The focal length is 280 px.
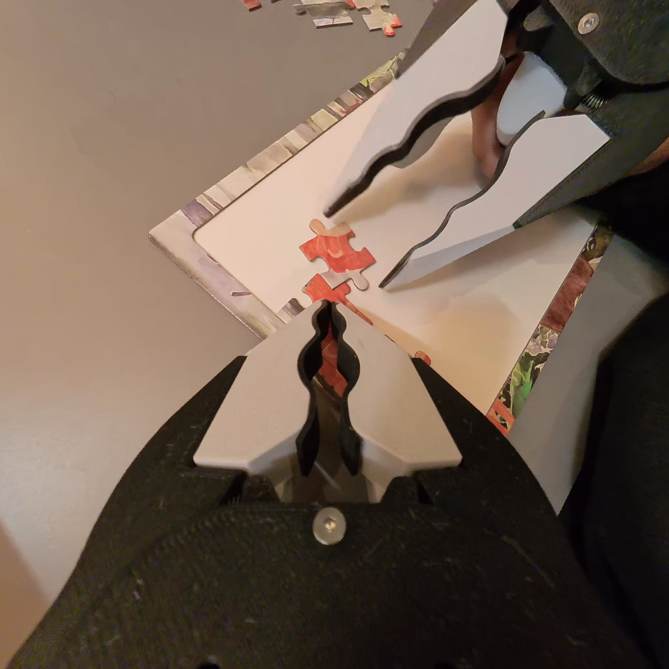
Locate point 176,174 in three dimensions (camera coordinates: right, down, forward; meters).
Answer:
(-0.086, -0.088, 0.154)

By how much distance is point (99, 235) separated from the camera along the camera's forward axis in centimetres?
13.8

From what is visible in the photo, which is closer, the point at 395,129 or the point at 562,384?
the point at 395,129

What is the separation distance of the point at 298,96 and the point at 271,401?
8.00 inches

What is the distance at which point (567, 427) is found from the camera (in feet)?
0.568

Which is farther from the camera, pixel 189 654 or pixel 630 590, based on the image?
pixel 630 590

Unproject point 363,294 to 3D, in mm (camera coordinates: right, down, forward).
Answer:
(17, -23, 162)

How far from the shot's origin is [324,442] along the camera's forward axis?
140 millimetres

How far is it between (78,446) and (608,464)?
25.9cm

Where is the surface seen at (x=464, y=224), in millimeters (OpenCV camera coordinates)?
(58, -49, 126)

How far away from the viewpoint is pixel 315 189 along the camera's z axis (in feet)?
0.562

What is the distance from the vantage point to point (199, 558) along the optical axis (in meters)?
0.046

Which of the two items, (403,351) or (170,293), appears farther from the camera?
(170,293)

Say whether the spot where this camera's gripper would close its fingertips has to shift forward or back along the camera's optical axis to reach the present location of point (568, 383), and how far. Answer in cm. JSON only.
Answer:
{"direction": "forward", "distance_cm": 2.8}

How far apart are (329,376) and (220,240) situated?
0.308ft

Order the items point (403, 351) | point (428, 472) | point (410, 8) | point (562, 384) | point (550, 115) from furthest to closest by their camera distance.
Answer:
1. point (410, 8)
2. point (562, 384)
3. point (550, 115)
4. point (403, 351)
5. point (428, 472)

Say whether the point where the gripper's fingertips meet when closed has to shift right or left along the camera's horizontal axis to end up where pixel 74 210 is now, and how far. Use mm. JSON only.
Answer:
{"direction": "left", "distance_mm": 128}

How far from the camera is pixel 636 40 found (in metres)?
0.095

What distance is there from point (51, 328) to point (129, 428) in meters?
0.057

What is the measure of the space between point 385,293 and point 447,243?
0.046 metres

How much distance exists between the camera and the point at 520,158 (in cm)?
11.4

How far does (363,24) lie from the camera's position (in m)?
0.213

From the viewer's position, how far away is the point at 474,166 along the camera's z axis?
0.205 metres

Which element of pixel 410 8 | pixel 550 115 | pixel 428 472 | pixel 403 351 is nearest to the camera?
pixel 428 472

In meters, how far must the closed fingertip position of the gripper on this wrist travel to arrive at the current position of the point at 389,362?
0.065

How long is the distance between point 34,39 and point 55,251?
12.7 centimetres

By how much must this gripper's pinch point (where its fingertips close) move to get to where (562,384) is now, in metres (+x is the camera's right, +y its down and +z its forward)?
(0.145, 0.046, 0.027)
